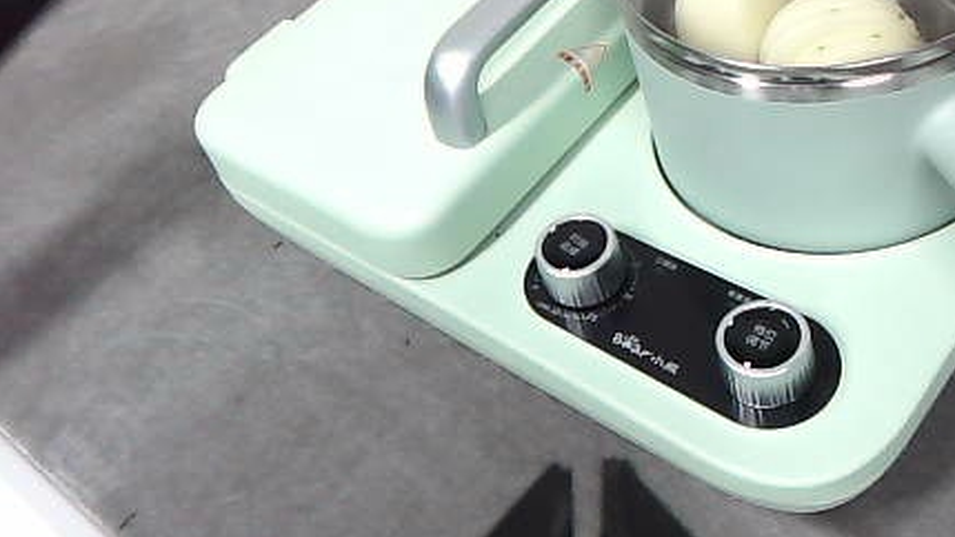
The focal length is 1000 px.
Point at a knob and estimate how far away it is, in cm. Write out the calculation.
Location: (765, 338)
Endpoints: (751, 302), (784, 403)
Size in pixels = √((784 - 751)² + (403 - 302)²) = 106 px
Physical size ≈ 3.7 cm
Depth = focal length × physical size / size in pixels = 1000 × 3.7 / 106 = 34.9 cm
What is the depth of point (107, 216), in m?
0.578
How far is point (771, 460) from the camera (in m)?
0.336
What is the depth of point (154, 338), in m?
0.509
